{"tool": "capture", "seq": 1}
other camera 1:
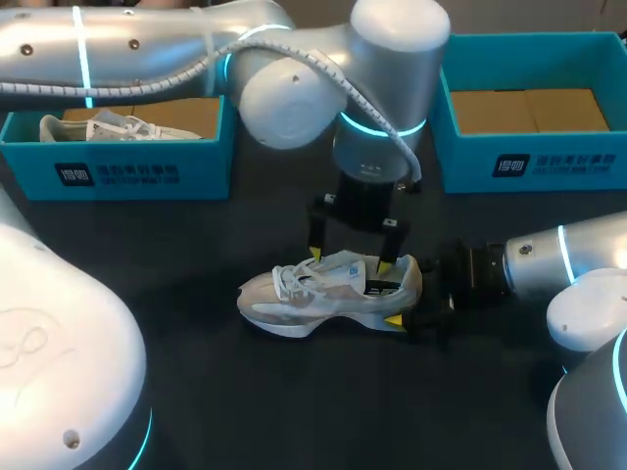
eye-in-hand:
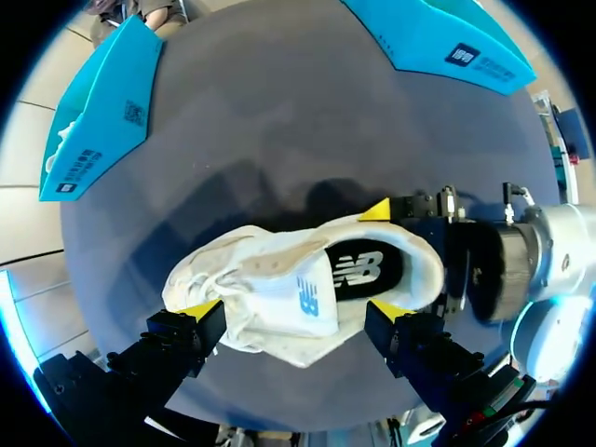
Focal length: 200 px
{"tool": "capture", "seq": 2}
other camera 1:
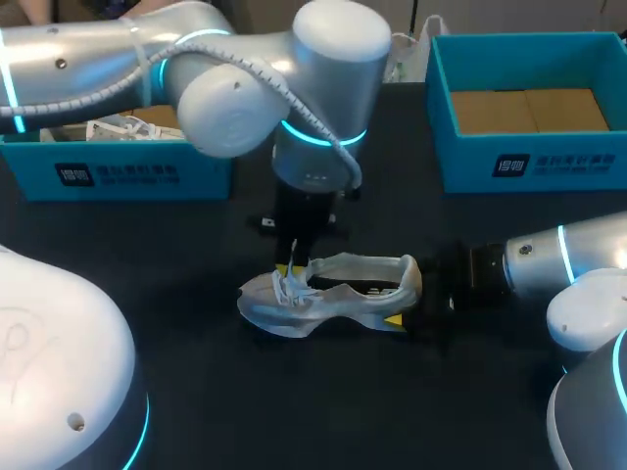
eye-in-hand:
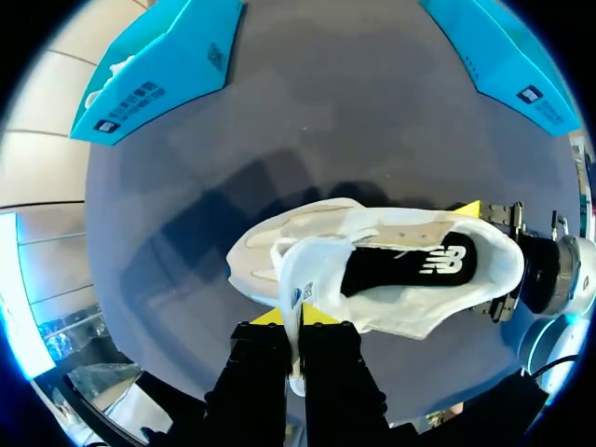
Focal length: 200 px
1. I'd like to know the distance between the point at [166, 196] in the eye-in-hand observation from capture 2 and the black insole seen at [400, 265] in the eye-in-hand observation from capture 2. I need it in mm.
330 millimetres
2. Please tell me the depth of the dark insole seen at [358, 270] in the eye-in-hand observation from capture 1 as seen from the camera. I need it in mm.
182 millimetres
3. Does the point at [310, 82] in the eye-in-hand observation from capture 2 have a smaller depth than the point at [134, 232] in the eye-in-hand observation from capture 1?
yes
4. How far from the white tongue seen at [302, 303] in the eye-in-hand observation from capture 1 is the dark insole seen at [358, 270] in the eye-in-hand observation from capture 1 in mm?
79 millimetres
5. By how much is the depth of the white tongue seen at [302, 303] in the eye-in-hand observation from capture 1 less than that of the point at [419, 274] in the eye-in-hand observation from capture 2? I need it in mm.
36 millimetres
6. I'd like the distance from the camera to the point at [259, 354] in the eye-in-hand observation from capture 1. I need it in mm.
242 millimetres
